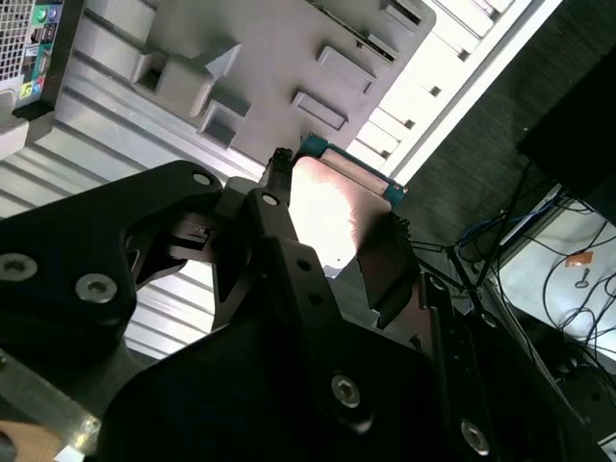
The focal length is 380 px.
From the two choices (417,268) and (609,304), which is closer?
(417,268)

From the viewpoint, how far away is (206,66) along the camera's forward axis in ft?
0.847

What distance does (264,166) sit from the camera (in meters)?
0.423

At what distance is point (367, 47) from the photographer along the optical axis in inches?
12.84

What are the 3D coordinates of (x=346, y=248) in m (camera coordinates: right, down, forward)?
(0.016, 0.008, 0.158)

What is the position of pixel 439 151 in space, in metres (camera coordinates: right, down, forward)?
(0.446, -0.260, 1.277)

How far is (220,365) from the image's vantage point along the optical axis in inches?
2.54

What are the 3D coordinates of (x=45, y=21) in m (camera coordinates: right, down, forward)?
(-0.219, -0.174, 0.317)

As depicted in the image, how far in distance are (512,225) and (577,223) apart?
259mm

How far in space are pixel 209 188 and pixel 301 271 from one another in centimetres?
3.8

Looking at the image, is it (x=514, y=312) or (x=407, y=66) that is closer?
(x=407, y=66)

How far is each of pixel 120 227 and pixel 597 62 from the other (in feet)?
4.756

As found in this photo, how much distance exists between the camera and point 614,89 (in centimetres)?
104.2

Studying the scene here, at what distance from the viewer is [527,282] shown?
4.605 ft

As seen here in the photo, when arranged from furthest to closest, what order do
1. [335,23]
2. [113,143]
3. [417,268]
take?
[113,143] > [335,23] > [417,268]

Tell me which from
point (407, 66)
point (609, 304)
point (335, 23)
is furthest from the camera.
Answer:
point (609, 304)

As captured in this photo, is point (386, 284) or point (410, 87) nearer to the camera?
point (386, 284)

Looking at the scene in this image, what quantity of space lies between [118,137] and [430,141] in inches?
13.09

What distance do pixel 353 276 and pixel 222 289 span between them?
4.969 ft

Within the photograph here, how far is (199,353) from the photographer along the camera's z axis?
0.214 ft

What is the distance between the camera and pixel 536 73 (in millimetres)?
1129

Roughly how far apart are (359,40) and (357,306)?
58.00 inches

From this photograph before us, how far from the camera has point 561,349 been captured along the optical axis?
66.51 inches
